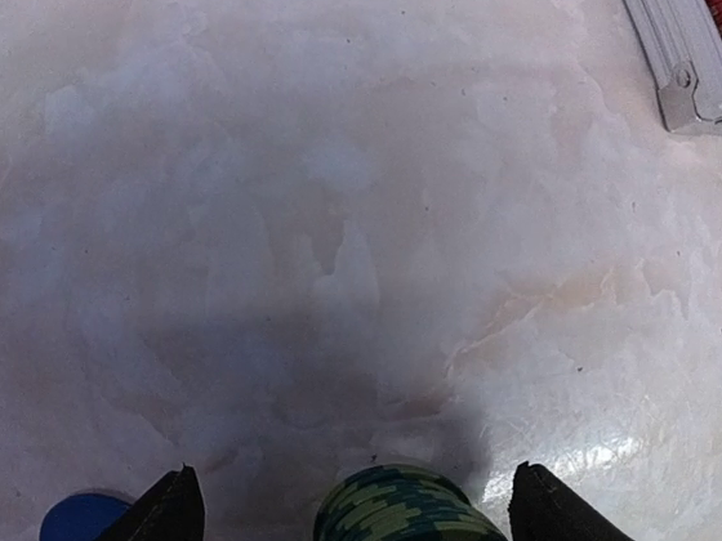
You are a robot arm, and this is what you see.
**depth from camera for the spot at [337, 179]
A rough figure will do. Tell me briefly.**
Close to 111 mm.

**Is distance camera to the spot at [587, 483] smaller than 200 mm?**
Yes

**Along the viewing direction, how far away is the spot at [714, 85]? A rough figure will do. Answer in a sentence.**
I'd say 94 mm.

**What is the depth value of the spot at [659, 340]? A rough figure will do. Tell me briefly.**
Around 116 mm.

